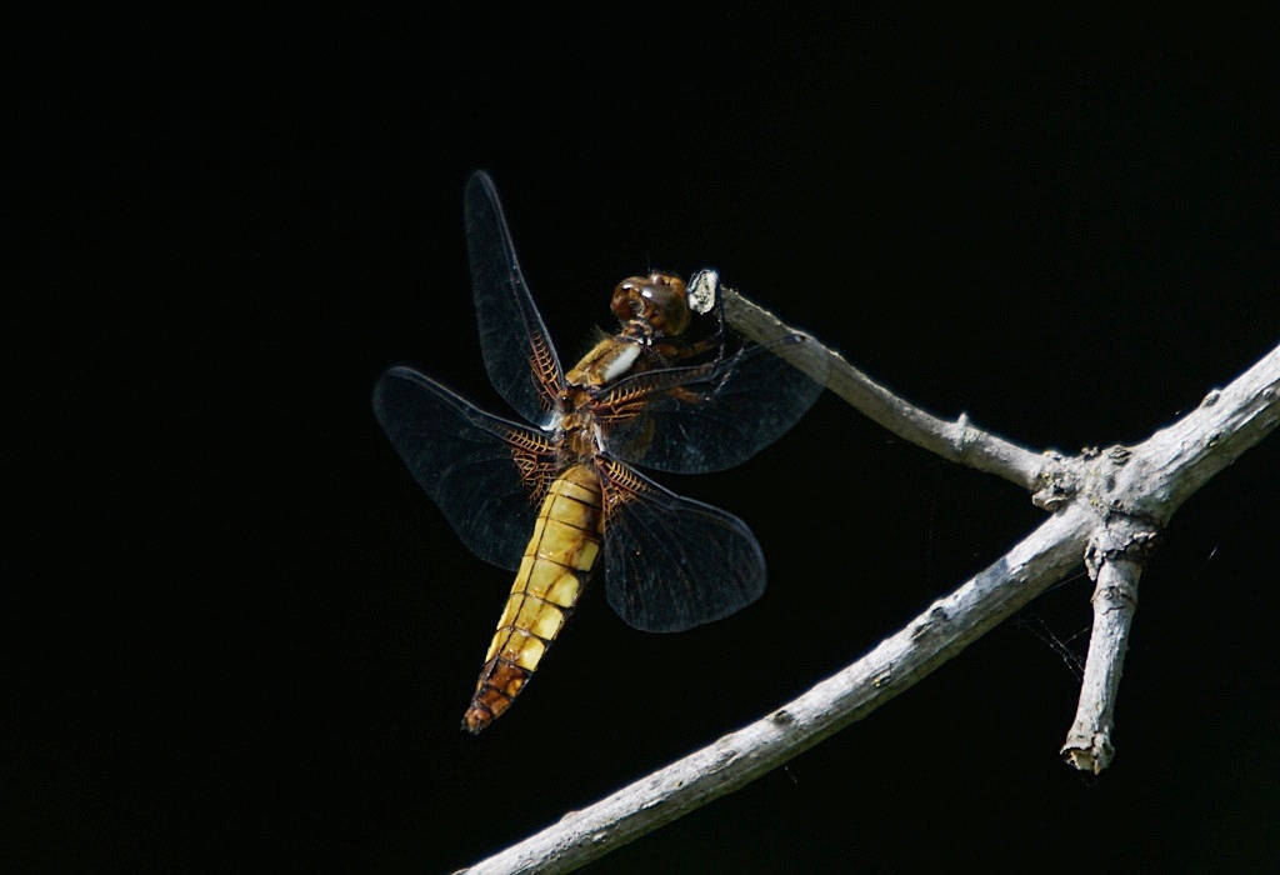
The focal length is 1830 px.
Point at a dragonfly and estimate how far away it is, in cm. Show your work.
Location: (593, 453)
Edge pixels: (500, 714), (624, 280)
Size in pixels = √((624 - 500)² + (714 - 280)²) = 451 px
Physical size ≈ 4.0 cm
Depth = focal length · physical size / size in pixels = 1830 · 4.0 / 451 = 16.2 cm
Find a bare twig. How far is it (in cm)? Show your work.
Location: (905, 413)
Edge pixels: (726, 310), (1064, 496)
Size in pixels = √((1064 - 726)² + (496 - 310)²) = 386 px
Physical size ≈ 3.2 cm
Depth = focal length · physical size / size in pixels = 1830 · 3.2 / 386 = 15.2 cm
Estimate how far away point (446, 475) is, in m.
0.173
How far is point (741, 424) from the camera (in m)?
0.153
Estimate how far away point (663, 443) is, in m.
0.160
